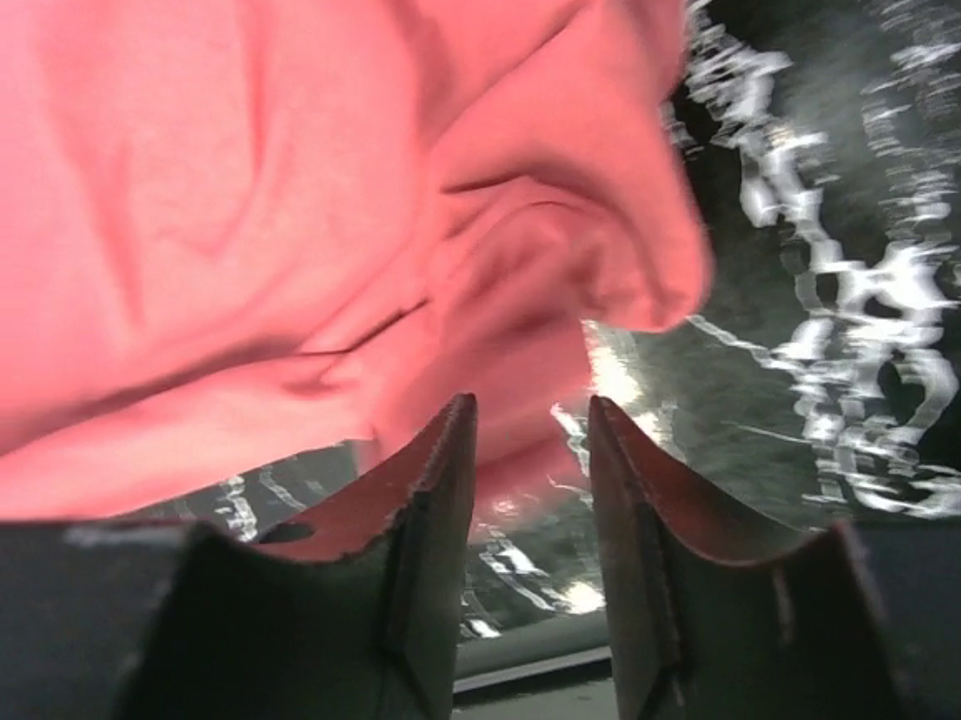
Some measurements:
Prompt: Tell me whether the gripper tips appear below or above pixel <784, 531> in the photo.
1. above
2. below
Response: 1. above

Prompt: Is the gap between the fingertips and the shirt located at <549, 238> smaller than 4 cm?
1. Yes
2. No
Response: 2. No

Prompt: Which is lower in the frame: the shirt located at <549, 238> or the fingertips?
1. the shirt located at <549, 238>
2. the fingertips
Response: 2. the fingertips

